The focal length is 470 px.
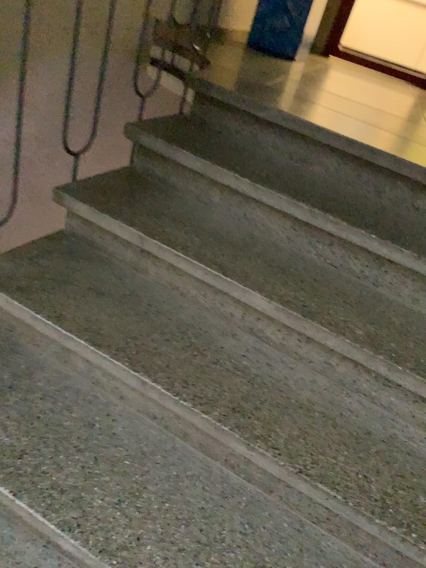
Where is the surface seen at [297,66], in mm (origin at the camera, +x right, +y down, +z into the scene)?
(524, -1302, 2912)

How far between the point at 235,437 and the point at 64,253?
783mm

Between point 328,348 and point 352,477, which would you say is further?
point 328,348

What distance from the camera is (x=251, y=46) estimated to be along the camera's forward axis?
3258 millimetres

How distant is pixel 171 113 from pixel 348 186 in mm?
1022

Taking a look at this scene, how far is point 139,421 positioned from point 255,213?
0.73 m

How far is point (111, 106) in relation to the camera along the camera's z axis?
2.29 m

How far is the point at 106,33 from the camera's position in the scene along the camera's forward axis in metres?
2.00

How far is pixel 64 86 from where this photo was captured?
174 cm

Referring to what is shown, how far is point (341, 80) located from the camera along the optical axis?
2990 millimetres

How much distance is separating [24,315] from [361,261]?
3.19 ft

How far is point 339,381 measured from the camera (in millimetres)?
1247

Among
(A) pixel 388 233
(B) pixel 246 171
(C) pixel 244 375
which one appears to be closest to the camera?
(C) pixel 244 375

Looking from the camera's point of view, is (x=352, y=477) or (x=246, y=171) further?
(x=246, y=171)

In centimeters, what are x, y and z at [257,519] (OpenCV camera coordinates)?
(10, 54, 105)

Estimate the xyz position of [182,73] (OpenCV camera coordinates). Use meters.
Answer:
(-0.12, -0.79, 1.81)

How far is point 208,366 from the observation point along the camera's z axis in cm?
119

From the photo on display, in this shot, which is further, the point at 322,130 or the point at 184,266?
the point at 322,130

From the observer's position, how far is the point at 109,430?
1.14m

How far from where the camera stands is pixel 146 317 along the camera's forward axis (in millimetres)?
1278

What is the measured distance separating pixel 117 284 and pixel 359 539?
0.89 m

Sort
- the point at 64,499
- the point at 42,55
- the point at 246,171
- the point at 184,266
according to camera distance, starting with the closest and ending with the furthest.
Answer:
1. the point at 64,499
2. the point at 184,266
3. the point at 246,171
4. the point at 42,55

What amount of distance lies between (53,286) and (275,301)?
601mm
